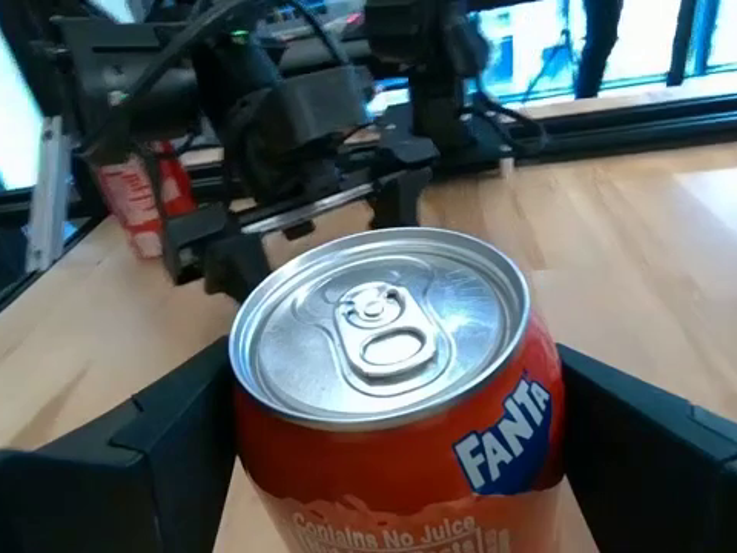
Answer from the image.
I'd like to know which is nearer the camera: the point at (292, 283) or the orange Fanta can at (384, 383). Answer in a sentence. The orange Fanta can at (384, 383) is nearer the lens.
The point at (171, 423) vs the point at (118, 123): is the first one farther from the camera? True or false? false
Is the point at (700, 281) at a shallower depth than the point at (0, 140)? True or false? true
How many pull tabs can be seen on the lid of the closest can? There is one pull tab.
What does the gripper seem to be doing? Gripping a soda can
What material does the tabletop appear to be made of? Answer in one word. Wood
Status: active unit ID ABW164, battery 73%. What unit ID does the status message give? Unit ID ABW164
